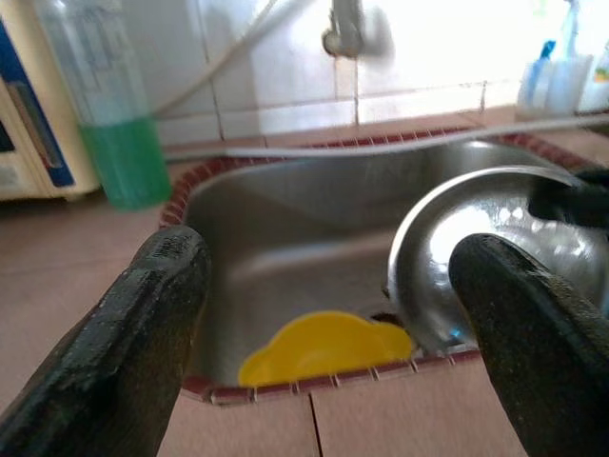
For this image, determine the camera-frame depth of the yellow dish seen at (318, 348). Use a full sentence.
The picture puts the yellow dish seen at (318, 348) at a depth of 35.8 cm.
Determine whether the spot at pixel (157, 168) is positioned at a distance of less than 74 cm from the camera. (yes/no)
Yes.
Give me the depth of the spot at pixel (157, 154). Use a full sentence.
Along the camera's viewing axis, the spot at pixel (157, 154) is 35.4 cm out.
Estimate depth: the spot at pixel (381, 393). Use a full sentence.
The camera depth at the spot at pixel (381, 393) is 17.6 cm.
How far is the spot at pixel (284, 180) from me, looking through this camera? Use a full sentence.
The spot at pixel (284, 180) is at a depth of 47.5 cm.
